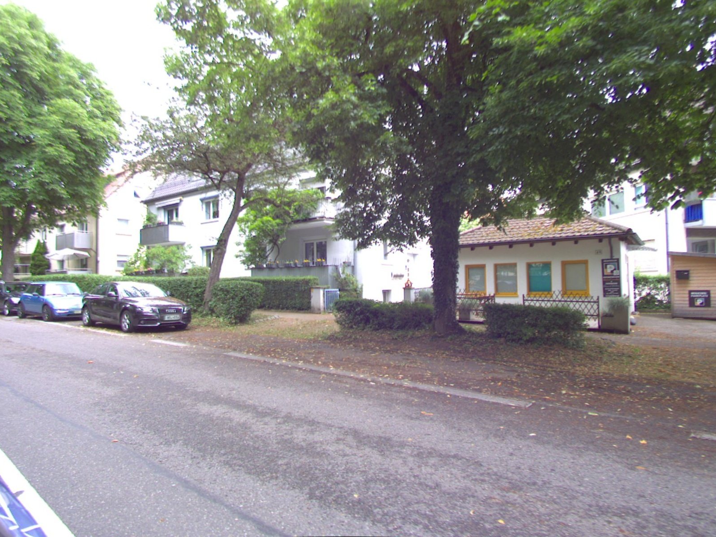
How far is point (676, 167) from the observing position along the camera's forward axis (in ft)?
34.7

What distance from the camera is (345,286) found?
19493mm

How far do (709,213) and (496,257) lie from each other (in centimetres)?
973

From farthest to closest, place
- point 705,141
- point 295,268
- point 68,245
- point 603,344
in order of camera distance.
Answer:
point 68,245 > point 295,268 > point 705,141 > point 603,344

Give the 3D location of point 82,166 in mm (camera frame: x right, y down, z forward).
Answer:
(-15399, -5547, 24575)

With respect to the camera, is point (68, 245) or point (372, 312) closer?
point (372, 312)

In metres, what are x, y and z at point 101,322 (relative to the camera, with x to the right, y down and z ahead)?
(-7.74, 1.59, 13.28)

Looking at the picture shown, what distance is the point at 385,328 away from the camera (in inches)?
430

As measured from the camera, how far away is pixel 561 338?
8.47 metres

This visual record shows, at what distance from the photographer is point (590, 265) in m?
14.9

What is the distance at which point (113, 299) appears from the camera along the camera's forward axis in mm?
12772

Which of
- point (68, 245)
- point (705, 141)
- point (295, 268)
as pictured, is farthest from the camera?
point (68, 245)

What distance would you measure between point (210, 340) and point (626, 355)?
9058 mm

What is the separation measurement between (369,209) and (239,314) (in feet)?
17.0

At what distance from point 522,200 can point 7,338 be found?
14.2 m

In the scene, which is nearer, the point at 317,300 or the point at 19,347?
the point at 19,347

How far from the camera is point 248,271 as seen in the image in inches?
888

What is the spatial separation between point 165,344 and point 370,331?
476 centimetres

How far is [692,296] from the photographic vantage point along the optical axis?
1506 cm

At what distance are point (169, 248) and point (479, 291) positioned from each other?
2072 cm

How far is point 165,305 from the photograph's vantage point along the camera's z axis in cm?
1247

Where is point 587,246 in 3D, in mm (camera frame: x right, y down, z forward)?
(7579, -717, 14939)
